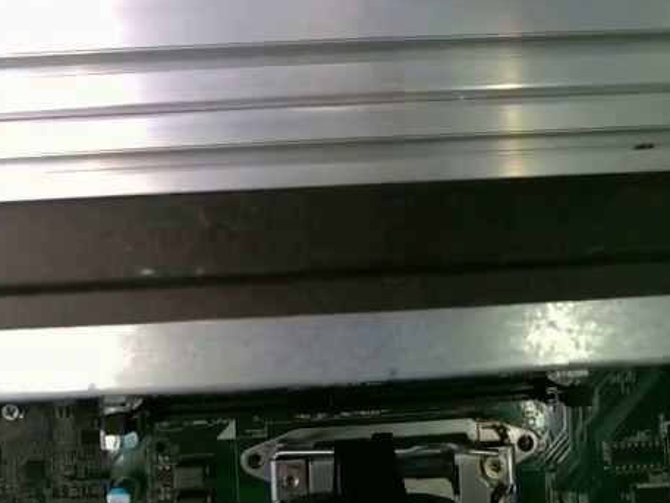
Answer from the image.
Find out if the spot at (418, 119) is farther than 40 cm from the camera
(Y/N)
N
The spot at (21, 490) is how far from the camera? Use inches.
7.8 in
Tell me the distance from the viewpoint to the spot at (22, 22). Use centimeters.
22.4 cm
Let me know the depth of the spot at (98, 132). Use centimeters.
23.2 cm
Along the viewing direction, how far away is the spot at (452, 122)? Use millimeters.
238 mm
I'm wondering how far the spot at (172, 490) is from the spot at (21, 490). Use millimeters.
51 mm
